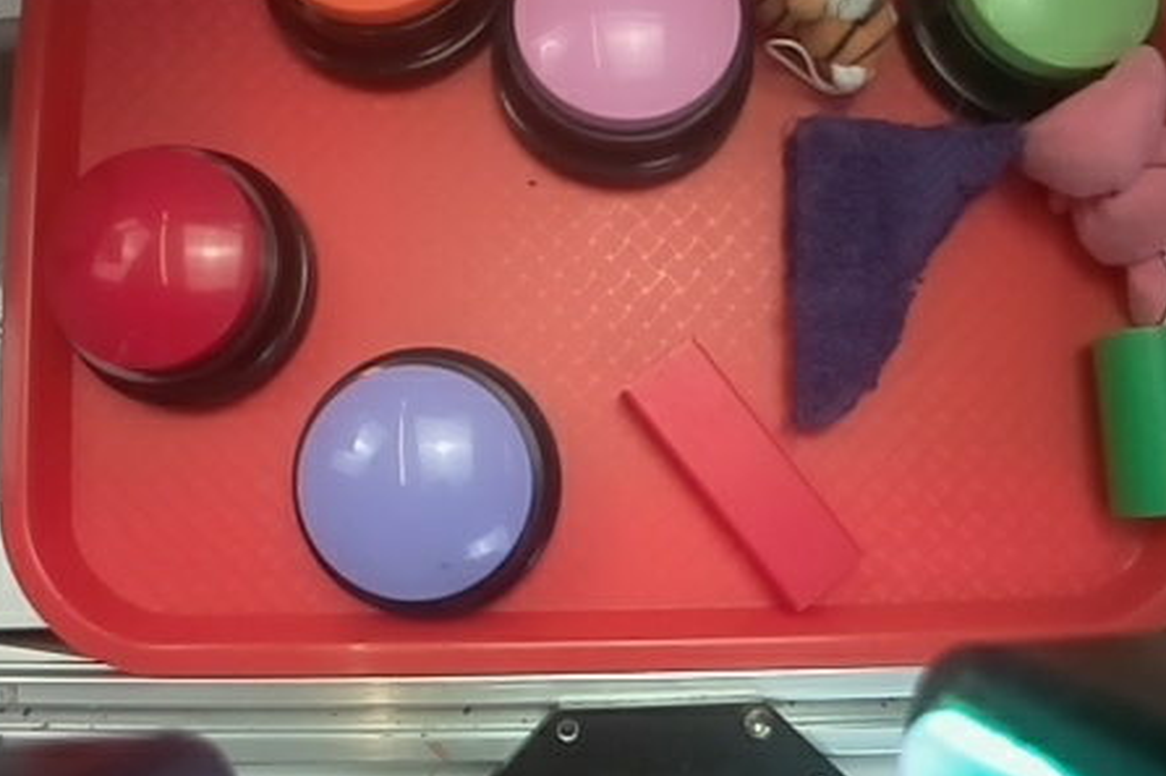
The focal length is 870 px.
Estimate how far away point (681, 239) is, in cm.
28.7
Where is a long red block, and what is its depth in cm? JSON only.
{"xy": [741, 474], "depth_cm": 27.1}
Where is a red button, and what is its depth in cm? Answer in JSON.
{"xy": [168, 265], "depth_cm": 25.2}
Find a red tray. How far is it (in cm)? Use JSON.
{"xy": [84, 547], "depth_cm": 28.3}
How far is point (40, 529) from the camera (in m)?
0.272
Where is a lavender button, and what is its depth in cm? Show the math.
Position in the image: (424, 474)
Edges: (294, 482), (558, 482)
Size in the image = 558 - 294 = 264 px
Real size ~ 7.9 cm
Distance = focal length * real size / size in the image = 870 * 7.9 / 264 = 26.0 cm
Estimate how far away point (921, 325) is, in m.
0.287
